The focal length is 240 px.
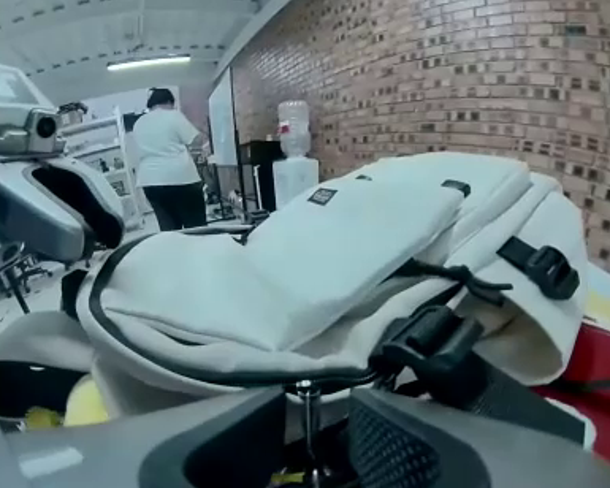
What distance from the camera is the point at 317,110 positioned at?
1.93 m

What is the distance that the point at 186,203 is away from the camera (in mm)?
1817

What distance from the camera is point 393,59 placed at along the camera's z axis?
1220 mm

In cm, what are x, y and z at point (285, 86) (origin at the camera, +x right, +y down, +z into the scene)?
(-19.9, -159.2, 221.7)

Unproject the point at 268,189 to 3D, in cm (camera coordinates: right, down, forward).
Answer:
(-33.3, -50.4, 217.5)

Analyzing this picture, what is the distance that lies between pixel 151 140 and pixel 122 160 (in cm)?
255.7

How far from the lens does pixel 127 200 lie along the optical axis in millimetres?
3428

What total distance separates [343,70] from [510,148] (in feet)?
4.19

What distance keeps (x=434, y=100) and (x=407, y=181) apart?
4.081ft

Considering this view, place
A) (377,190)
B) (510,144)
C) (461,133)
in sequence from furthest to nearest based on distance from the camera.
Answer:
(461,133), (510,144), (377,190)

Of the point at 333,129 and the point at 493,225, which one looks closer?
the point at 493,225

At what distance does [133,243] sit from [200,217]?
186.3 cm

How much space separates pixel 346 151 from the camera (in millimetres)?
1773

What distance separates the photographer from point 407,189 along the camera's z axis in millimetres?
235

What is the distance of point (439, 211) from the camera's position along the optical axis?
0.17m

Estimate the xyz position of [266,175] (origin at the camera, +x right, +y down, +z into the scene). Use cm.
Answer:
(-34.3, -62.5, 213.2)

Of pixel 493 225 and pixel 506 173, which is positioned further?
pixel 506 173

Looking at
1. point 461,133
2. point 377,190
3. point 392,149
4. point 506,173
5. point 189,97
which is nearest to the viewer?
point 506,173

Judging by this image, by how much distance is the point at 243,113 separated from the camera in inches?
127.21

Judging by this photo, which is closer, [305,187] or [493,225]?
[493,225]

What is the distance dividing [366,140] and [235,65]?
2890mm

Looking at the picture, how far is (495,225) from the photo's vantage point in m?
0.15

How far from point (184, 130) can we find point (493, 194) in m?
2.01
